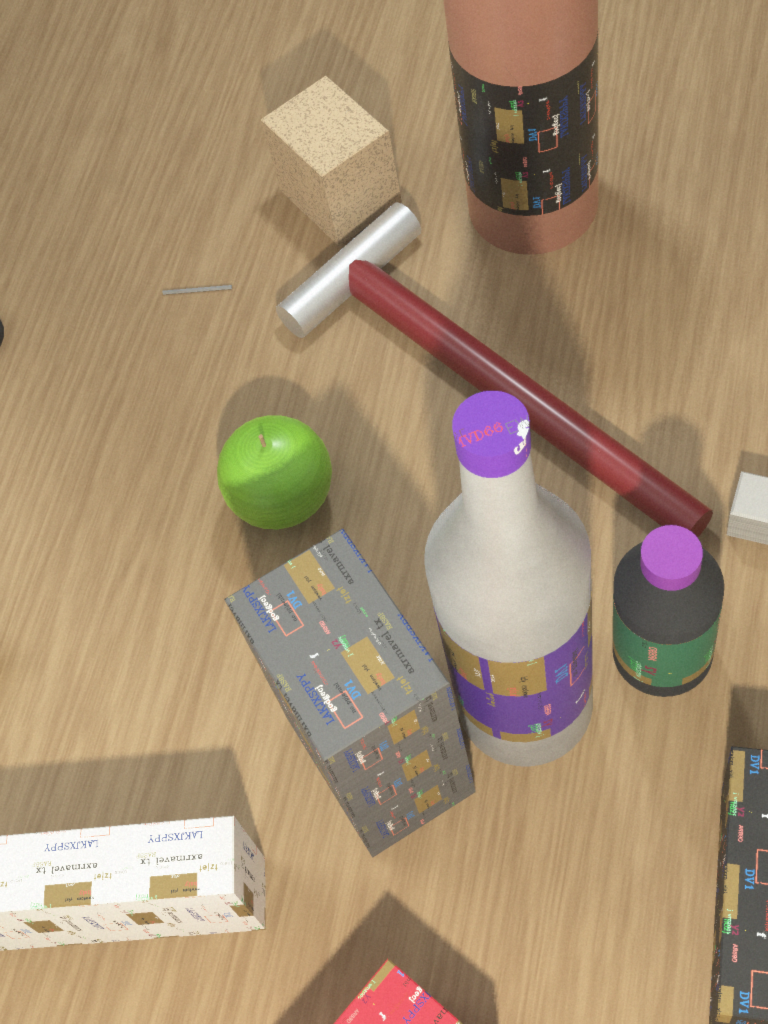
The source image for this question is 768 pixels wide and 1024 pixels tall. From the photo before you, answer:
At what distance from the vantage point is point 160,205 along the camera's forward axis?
105.1 centimetres

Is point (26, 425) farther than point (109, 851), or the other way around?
point (26, 425)

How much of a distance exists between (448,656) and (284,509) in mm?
177

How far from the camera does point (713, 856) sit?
0.787 m

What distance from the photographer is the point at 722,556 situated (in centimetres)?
86.8

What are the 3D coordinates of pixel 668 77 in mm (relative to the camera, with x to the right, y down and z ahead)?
(200, -306, 1047)

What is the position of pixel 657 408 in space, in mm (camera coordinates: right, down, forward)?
(169, -64, 921)

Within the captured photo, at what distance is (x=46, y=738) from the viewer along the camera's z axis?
0.868m

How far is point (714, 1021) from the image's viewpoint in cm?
70.1

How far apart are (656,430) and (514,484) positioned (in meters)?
0.340

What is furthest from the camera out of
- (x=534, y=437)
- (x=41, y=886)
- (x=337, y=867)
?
(x=534, y=437)

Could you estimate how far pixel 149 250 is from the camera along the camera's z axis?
103.3 cm

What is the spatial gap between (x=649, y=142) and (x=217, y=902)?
1.940 feet

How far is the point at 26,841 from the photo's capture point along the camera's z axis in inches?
29.69

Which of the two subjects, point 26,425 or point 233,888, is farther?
point 26,425

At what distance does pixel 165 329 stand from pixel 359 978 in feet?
1.469

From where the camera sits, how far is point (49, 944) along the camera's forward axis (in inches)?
31.65
